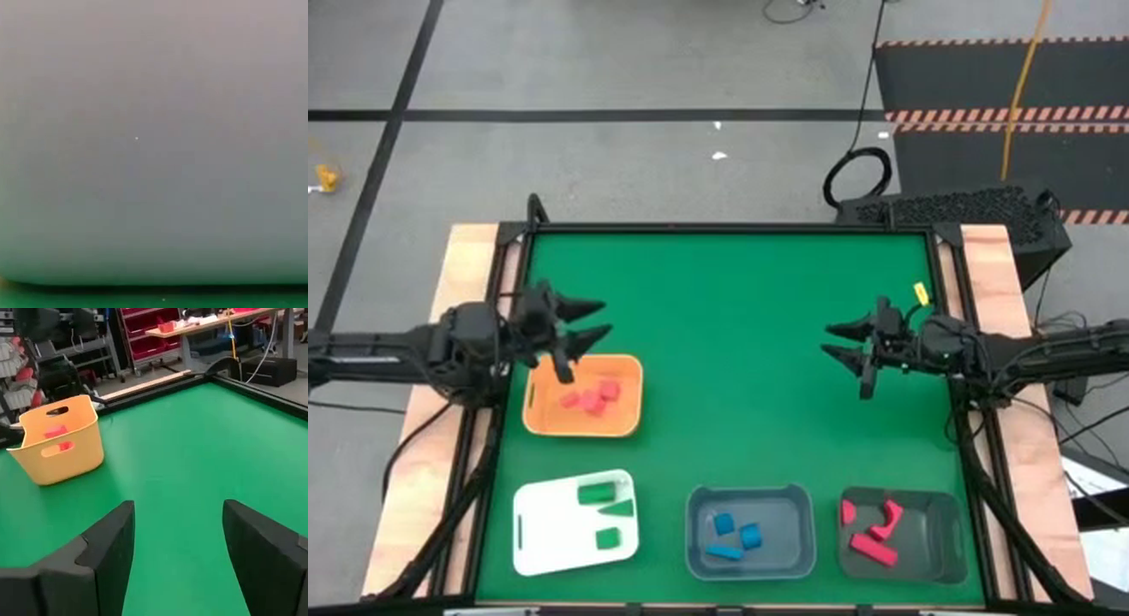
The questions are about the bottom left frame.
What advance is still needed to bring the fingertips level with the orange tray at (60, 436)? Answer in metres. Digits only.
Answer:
0.282
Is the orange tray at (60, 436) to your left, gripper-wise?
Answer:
Yes.
